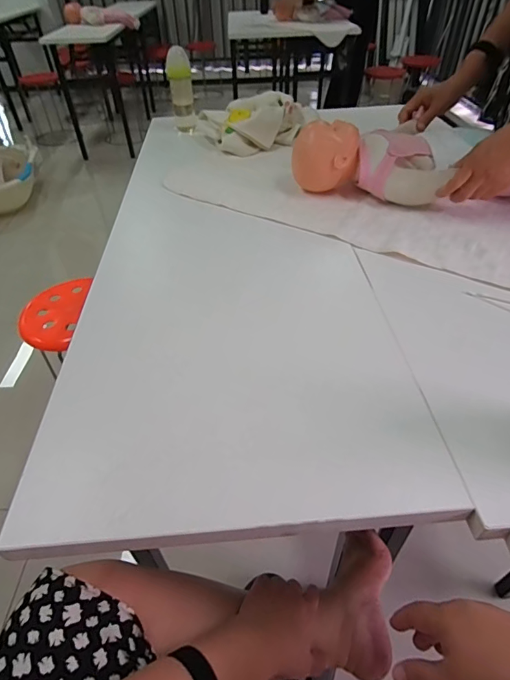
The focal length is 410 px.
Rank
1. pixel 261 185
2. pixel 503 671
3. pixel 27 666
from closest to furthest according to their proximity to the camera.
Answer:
pixel 503 671, pixel 27 666, pixel 261 185

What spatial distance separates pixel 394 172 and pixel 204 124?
526 mm

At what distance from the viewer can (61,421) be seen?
0.438 metres

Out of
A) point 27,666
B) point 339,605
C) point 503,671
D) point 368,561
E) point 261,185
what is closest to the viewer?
point 503,671

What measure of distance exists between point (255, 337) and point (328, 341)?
0.320 feet

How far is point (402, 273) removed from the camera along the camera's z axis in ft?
1.953

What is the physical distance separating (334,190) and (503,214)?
0.991 feet

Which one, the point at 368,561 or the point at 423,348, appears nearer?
the point at 423,348

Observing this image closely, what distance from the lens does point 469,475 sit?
390 millimetres

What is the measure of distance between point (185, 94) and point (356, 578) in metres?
1.119

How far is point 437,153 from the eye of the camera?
732 mm

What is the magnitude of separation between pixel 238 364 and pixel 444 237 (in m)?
0.401

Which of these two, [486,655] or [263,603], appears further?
[263,603]

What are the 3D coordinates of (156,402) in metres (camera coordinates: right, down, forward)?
(-0.121, 0.077, 0.500)

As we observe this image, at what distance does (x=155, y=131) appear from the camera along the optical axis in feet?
3.506

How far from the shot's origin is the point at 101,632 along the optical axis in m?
0.386

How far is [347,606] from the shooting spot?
1.717ft

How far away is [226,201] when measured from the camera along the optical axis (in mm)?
763

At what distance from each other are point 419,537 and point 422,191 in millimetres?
829

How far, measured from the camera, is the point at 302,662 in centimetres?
43.5

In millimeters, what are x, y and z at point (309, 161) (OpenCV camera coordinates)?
(99, -322, 735)

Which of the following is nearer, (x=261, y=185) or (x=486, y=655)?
(x=486, y=655)

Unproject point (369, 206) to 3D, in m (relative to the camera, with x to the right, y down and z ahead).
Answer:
(0.208, -0.241, 0.737)
